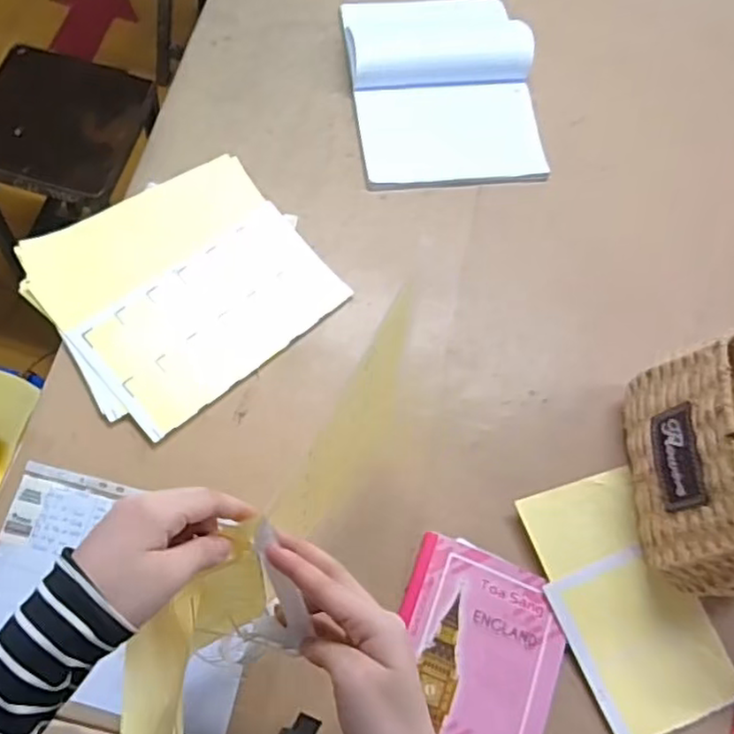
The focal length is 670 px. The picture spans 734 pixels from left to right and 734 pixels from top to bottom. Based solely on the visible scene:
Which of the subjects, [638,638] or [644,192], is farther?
[644,192]

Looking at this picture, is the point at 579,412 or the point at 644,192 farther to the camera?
the point at 644,192

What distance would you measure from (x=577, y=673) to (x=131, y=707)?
51.5cm

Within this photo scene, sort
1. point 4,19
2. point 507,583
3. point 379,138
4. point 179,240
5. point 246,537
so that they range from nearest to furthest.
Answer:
point 246,537
point 507,583
point 179,240
point 379,138
point 4,19

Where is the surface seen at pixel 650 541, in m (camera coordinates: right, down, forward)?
(0.292, 0.188, 0.753)

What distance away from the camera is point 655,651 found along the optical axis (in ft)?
2.43

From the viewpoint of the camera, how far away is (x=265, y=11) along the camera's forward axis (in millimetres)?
1011

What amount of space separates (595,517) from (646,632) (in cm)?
12.6

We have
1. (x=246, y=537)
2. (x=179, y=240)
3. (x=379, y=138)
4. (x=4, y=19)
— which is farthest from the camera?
(x=4, y=19)

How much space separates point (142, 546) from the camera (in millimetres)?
344

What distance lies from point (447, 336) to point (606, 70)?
1.632ft

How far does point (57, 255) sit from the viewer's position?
2.575ft

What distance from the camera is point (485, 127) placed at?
994mm

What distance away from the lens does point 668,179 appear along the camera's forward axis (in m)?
1.03

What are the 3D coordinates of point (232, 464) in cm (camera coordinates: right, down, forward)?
(-15.8, 11.4, 75.1)

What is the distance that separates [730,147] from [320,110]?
1.866ft

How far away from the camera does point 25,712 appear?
0.31 m

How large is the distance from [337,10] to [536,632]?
88.5 cm

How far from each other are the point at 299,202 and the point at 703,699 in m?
0.73

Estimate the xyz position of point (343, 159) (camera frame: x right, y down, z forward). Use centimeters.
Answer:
(-3.9, -28.1, 94.4)

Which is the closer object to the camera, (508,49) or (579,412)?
(579,412)

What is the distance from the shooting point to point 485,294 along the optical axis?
88.0cm

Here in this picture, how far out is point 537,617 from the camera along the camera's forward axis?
72.3 centimetres
